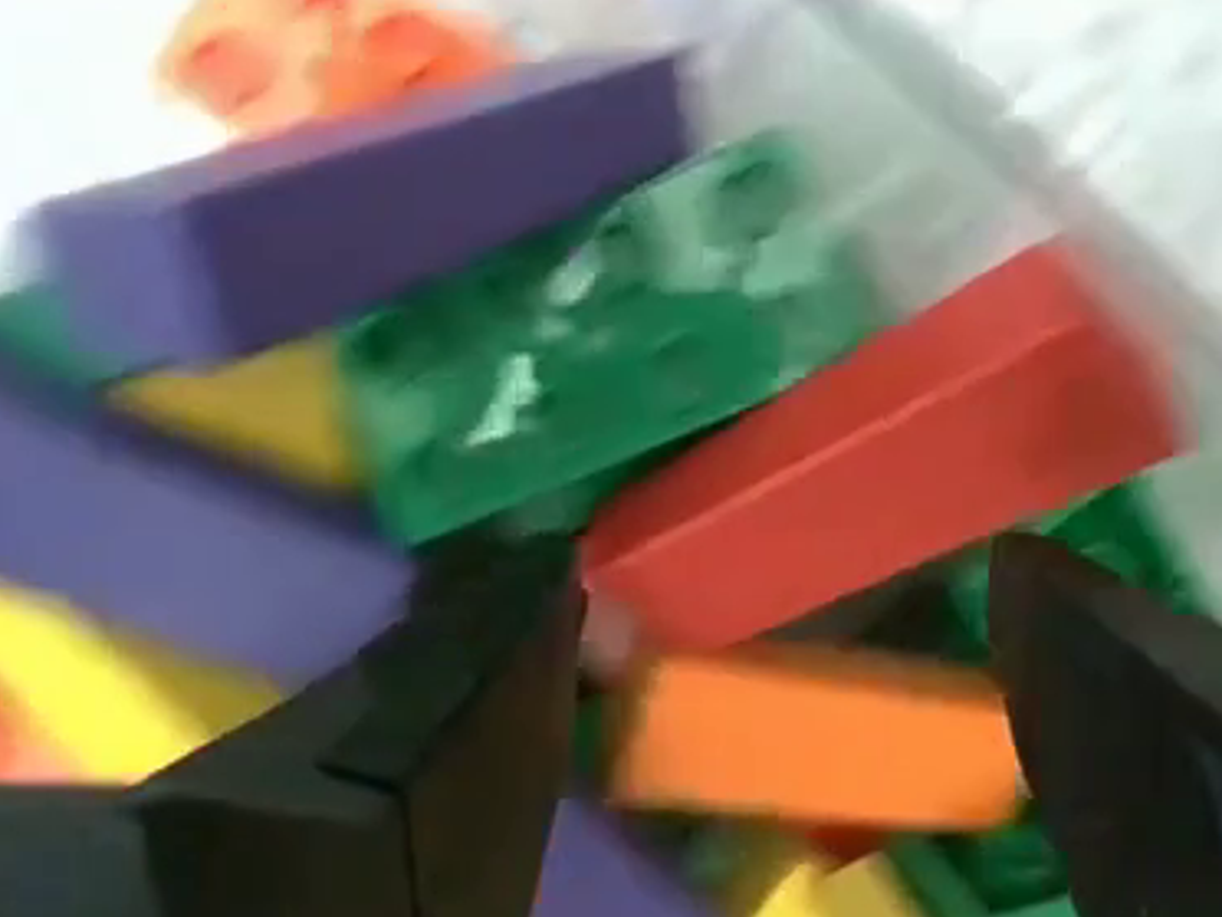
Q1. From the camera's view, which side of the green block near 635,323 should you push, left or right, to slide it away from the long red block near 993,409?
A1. right

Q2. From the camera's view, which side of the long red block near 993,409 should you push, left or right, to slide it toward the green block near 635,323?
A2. right

